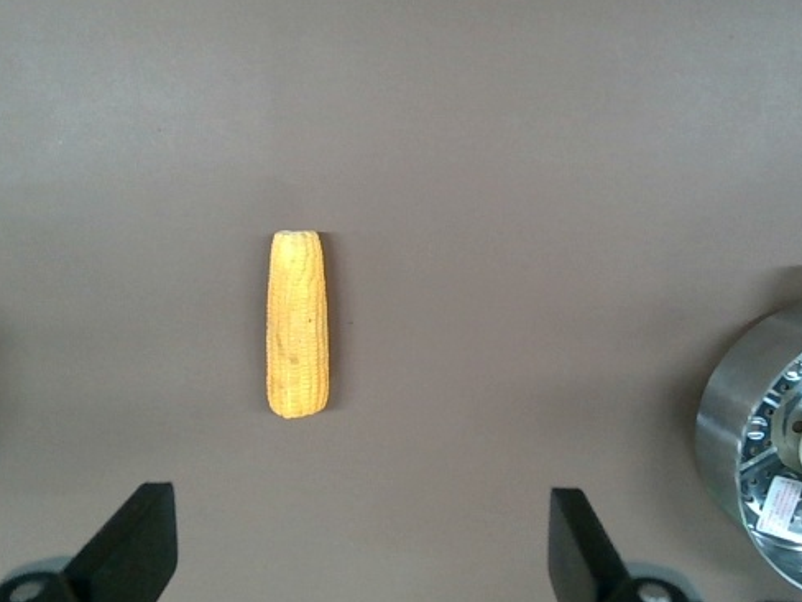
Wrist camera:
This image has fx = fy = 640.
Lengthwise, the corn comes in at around 151 mm.
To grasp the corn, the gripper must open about 47 mm.
